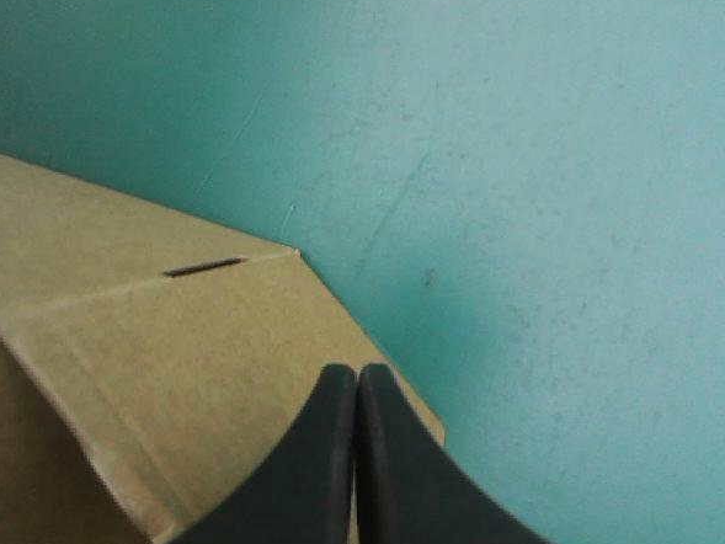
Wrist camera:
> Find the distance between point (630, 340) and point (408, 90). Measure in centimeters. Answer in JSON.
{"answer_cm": 14.8}
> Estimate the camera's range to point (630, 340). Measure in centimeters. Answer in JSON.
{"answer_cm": 27.0}
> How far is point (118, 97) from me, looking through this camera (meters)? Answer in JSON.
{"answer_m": 0.292}
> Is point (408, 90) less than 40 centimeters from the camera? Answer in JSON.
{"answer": true}
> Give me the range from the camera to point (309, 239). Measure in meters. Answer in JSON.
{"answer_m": 0.284}
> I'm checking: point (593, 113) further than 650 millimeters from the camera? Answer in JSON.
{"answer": false}
